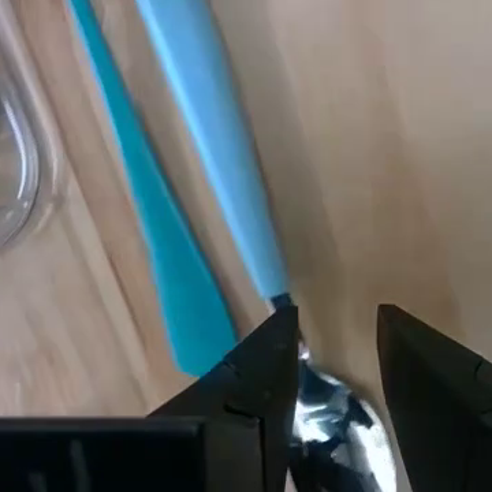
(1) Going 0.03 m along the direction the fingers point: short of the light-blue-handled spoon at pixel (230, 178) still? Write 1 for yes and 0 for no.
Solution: 0
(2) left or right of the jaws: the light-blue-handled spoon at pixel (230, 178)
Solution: left
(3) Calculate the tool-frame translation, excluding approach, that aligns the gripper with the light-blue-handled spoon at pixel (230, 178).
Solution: left by 0.028 m, up by 0.034 m
